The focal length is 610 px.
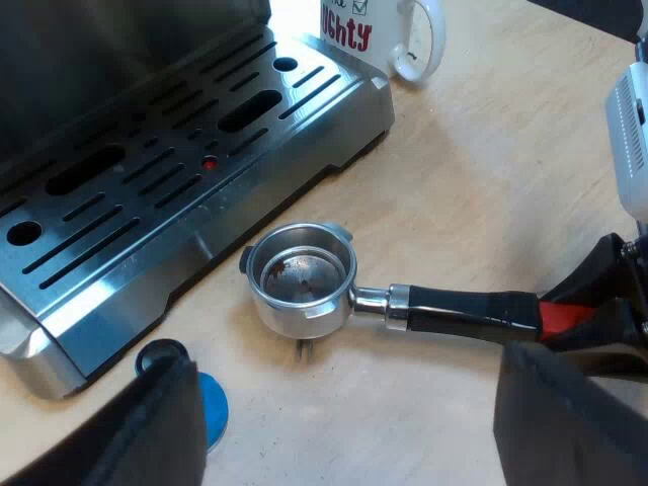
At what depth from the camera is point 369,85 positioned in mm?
454

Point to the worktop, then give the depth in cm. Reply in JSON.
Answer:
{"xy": [486, 152], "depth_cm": 49.6}

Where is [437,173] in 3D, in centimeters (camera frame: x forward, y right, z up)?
(47.9, 8.2, 6.6)

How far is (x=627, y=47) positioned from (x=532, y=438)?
0.597 m

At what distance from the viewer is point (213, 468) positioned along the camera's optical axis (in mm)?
332

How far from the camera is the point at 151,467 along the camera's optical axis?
0.091 metres

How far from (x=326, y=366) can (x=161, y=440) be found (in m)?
0.281

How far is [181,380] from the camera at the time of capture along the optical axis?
0.342 ft

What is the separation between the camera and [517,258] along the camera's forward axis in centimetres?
42.9

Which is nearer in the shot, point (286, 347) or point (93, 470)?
point (93, 470)

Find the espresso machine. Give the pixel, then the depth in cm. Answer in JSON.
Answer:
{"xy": [111, 61], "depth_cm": 41.2}

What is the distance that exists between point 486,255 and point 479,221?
32 mm

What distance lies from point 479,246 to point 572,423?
1.166 ft

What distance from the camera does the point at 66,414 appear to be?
0.348 m

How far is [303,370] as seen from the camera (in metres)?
0.369

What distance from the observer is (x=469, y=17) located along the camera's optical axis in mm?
617

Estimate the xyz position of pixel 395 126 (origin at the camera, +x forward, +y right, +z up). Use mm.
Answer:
(512, 53, 110)

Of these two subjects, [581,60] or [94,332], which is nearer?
[94,332]

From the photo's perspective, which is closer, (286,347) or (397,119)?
(286,347)
